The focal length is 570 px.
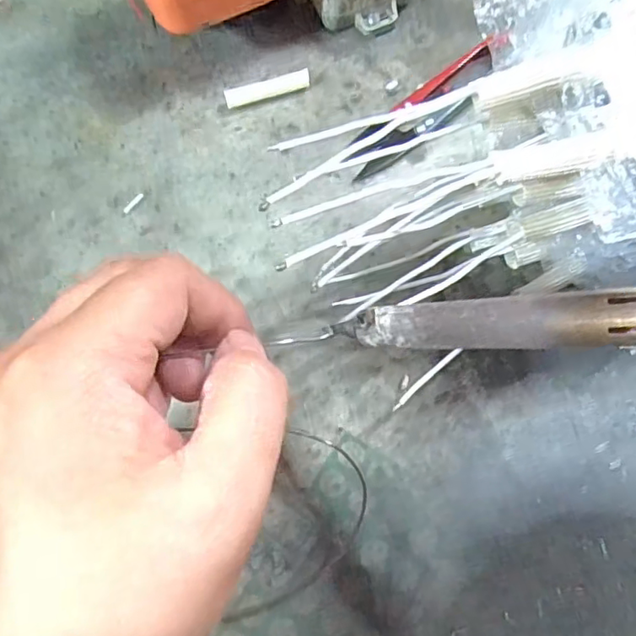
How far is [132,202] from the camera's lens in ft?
0.83

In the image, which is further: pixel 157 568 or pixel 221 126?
pixel 221 126

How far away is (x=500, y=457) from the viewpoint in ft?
0.70

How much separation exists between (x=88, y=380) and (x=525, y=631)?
0.17m

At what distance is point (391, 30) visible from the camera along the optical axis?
0.28 meters

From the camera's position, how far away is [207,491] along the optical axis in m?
0.12

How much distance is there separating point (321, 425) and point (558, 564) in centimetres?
9.7

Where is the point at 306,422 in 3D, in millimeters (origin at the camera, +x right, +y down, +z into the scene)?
(-4, 40, 219)

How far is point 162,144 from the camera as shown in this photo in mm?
265

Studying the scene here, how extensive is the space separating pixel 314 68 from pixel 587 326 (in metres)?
0.21

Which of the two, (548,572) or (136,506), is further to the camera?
(548,572)

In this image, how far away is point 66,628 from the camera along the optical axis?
11.7 centimetres

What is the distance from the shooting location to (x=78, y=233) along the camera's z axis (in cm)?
25.0

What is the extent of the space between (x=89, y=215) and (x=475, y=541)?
0.681ft

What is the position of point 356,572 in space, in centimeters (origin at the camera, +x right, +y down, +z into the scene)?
(1.4, 9.0, 20.2)

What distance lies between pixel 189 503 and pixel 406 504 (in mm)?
111

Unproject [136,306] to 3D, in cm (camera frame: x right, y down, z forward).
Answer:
(-4.4, -0.3, 13.9)

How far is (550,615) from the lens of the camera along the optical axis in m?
0.20

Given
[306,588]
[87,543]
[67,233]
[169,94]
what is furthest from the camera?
[169,94]

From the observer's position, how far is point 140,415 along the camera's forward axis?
0.430 feet

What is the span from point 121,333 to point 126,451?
0.092 feet

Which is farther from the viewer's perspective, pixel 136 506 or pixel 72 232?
pixel 72 232

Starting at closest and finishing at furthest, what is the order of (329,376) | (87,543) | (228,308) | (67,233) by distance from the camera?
(87,543) < (228,308) < (329,376) < (67,233)
